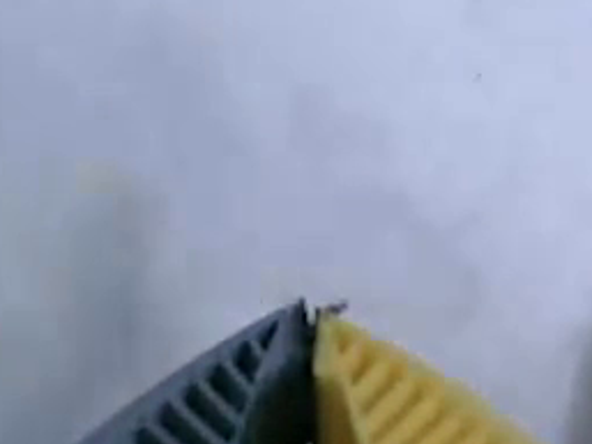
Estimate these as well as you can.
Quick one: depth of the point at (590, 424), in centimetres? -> 15.4 cm
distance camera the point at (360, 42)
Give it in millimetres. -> 154 mm
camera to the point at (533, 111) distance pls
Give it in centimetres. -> 15.6 cm
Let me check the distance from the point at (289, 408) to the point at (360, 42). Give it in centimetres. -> 6.0 cm
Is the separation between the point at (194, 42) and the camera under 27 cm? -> yes
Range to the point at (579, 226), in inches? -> 6.1 in
